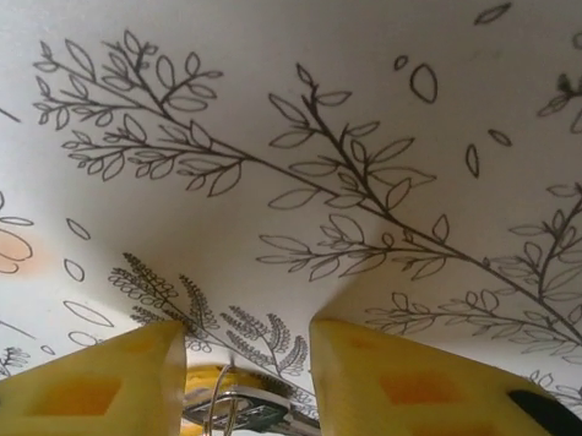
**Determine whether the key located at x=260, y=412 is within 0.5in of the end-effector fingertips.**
no

